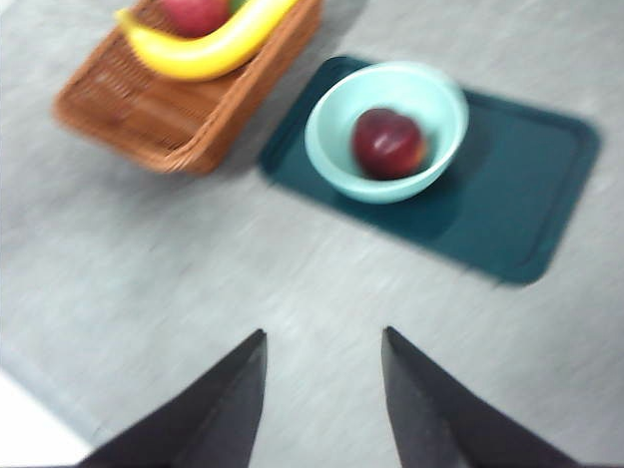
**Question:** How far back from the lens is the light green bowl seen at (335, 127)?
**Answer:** around 39.2 cm

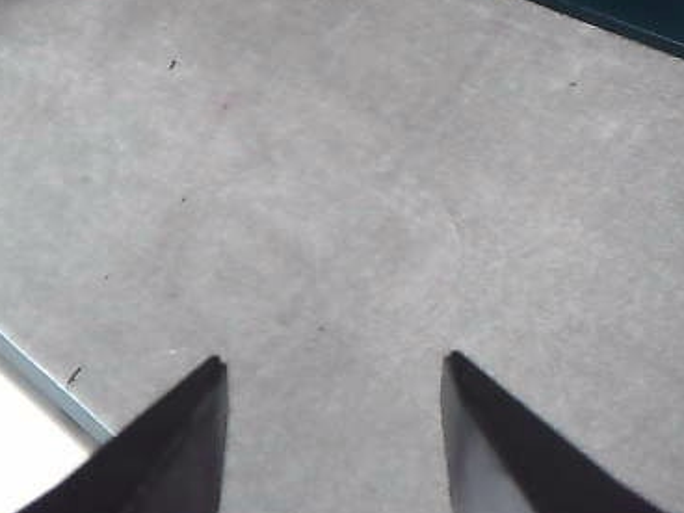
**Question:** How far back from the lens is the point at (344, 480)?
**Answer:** around 32.5 cm

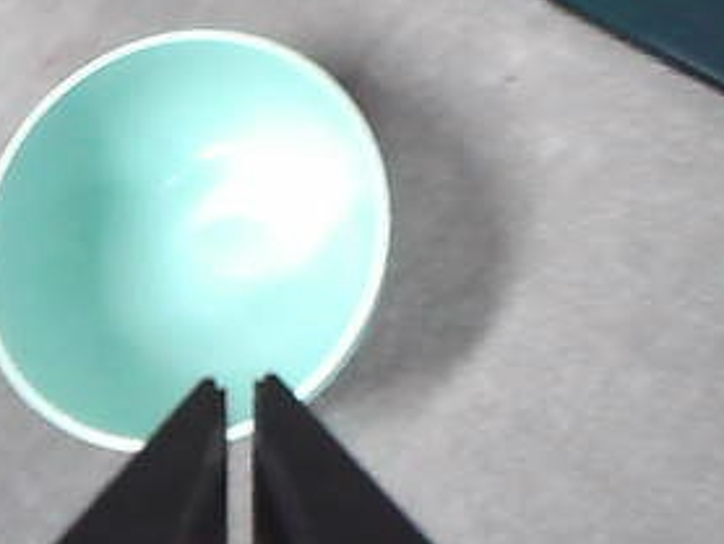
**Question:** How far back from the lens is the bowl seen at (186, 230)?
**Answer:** around 37.5 cm

